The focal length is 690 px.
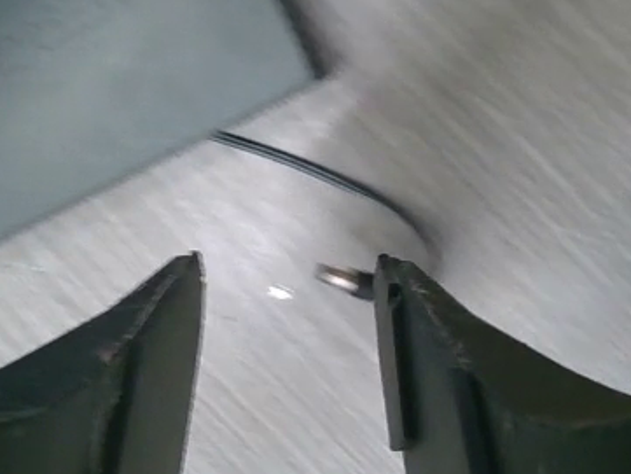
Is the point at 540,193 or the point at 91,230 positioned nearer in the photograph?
the point at 540,193

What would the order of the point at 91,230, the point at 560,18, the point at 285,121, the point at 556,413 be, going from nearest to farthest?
the point at 556,413, the point at 560,18, the point at 285,121, the point at 91,230

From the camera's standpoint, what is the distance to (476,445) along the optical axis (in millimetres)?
71

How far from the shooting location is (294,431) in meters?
0.25

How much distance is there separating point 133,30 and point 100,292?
101 millimetres

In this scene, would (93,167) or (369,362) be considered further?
(369,362)

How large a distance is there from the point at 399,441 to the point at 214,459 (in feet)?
0.51

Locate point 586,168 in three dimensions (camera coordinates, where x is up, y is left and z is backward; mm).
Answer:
(21, -81, -206)

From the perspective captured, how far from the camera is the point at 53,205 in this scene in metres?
0.21

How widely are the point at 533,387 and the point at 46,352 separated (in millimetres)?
62

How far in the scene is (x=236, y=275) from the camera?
23.7 centimetres

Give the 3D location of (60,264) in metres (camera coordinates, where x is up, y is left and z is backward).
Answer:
(-0.010, 0.093, -0.249)

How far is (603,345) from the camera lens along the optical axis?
220 mm

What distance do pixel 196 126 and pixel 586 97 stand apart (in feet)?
0.38

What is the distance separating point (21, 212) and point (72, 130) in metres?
0.03

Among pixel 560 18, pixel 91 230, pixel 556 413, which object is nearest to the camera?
pixel 556 413

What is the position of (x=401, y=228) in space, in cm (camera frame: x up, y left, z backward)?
(0.3, -2.7, -22.1)

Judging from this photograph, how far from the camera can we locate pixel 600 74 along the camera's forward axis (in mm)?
198

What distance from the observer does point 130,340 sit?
9.4 cm

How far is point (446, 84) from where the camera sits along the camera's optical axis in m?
0.21

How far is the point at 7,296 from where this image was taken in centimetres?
25.7

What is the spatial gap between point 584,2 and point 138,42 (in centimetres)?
12.9

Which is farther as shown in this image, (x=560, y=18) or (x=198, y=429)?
(x=198, y=429)
